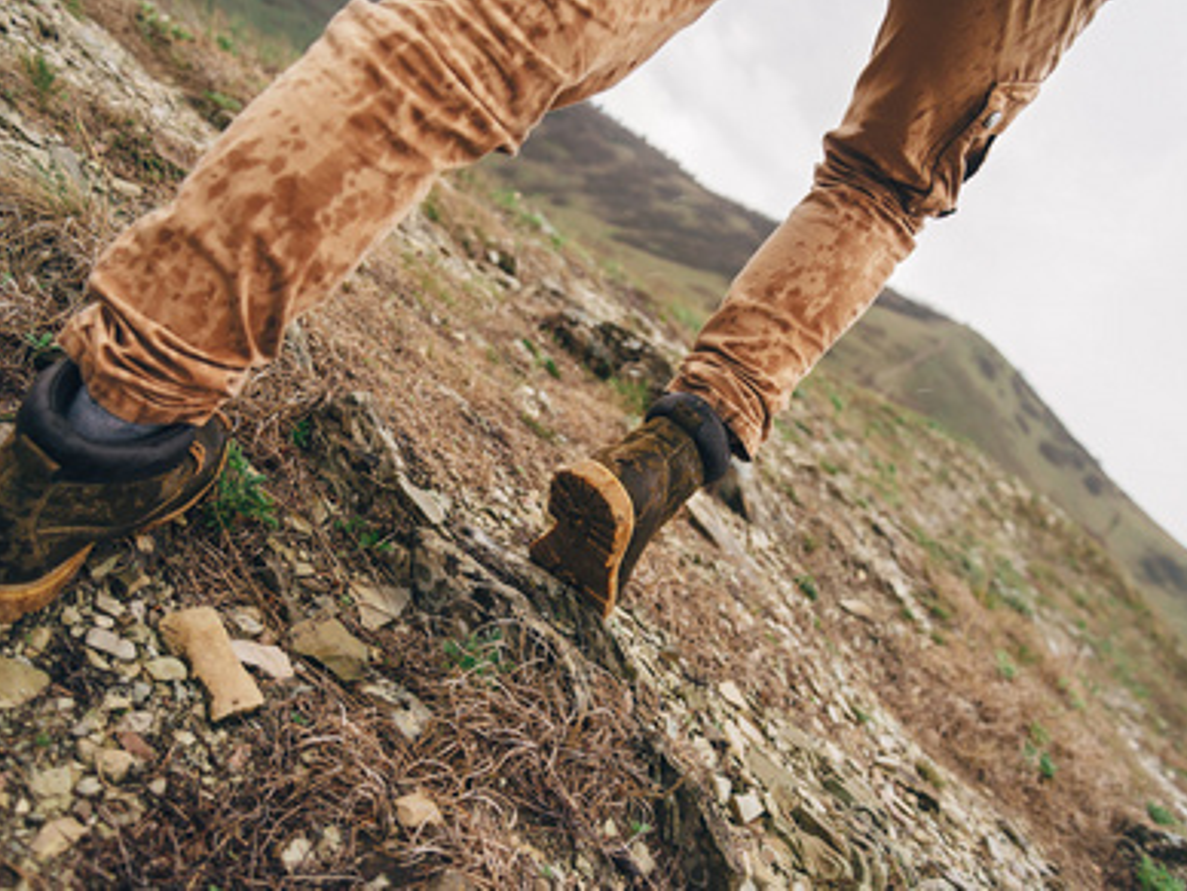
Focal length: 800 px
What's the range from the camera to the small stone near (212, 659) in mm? 649
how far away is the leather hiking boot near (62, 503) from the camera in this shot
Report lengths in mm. 580
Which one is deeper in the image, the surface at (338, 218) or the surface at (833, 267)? surface at (833, 267)
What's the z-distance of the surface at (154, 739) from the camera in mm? 585
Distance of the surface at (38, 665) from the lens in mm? 579
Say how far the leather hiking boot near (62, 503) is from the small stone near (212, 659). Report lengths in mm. 168
